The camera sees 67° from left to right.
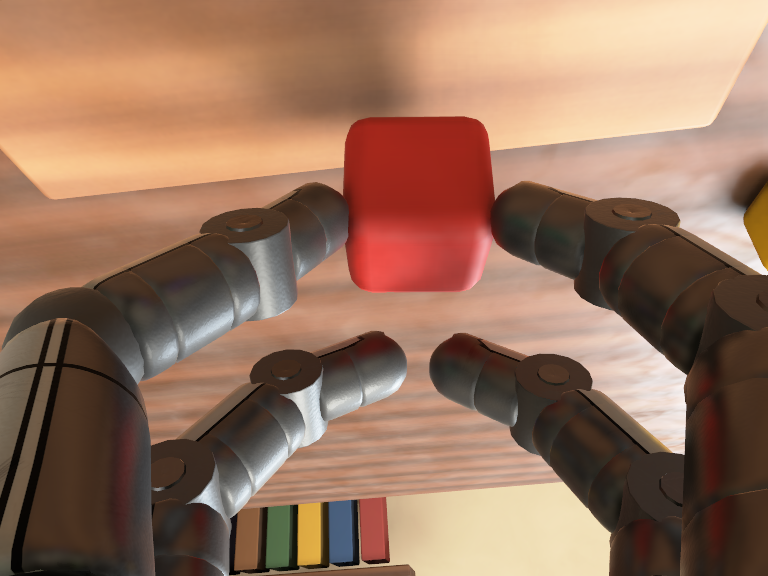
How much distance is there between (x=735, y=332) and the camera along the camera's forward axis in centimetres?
7.3

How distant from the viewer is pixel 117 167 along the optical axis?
0.591 feet

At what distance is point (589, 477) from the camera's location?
0.104 metres

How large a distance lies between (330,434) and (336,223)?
0.389 m

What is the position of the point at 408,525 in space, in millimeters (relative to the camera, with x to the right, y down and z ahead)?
(96, 930, 2253)

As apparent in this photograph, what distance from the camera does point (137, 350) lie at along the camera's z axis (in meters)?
0.084

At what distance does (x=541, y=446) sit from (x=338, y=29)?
10.9cm

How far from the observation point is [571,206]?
10.9cm

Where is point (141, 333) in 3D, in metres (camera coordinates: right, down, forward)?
(-0.035, 0.007, 0.084)

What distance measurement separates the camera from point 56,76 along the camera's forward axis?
150mm

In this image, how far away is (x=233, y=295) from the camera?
0.317ft

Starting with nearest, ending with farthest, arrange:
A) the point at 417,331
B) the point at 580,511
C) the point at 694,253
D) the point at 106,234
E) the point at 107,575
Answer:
the point at 107,575
the point at 694,253
the point at 106,234
the point at 417,331
the point at 580,511

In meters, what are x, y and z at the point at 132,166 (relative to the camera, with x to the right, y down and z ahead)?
(-0.079, -0.038, 0.180)

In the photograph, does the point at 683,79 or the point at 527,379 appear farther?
the point at 683,79

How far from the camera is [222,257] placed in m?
0.096

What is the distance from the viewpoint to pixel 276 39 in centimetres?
14.4

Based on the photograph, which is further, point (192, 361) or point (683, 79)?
point (192, 361)

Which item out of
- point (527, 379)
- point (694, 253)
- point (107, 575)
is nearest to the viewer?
point (107, 575)

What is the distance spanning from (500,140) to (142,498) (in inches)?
5.96

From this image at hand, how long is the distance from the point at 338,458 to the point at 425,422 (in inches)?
4.99

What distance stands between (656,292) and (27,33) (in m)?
0.151

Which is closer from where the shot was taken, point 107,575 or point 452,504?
point 107,575

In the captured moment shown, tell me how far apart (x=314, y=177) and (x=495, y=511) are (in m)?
2.280
